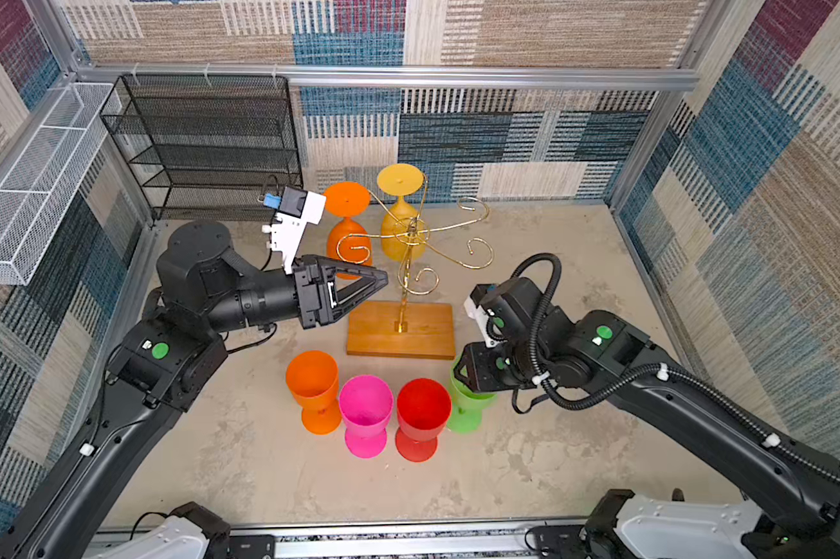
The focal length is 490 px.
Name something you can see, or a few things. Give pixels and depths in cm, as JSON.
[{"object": "pink plastic wine glass", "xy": [366, 401], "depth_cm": 81.6}, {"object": "red plastic wine glass", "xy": [424, 405], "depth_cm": 78.0}, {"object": "black mesh shelf rack", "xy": [175, 130], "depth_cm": 107.7}, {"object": "white wire mesh basket", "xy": [5, 245], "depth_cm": 71.3}]
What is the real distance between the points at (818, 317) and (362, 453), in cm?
73.3
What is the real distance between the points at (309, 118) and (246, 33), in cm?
22.5
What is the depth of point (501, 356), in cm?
62.8
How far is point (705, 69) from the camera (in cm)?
94.0
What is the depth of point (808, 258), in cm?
73.1
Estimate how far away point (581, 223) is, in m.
1.208
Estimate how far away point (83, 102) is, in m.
0.947
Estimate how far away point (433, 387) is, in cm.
76.1
